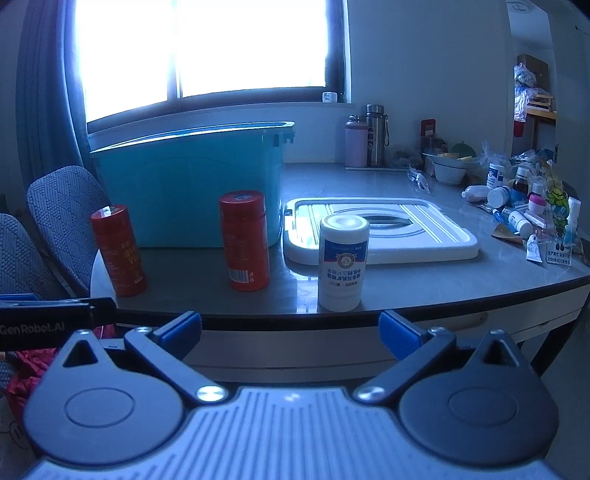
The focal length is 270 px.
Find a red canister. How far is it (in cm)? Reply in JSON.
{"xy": [242, 209], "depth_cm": 27.1}
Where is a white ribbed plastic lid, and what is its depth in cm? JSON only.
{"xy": [347, 229], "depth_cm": 24.0}
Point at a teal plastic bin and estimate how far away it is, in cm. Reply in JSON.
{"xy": [170, 179], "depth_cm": 34.7}
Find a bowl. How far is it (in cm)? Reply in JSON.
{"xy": [449, 175], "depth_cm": 74.5}
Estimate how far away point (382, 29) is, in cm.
77.7
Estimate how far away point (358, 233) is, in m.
0.239
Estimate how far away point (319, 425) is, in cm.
4.5
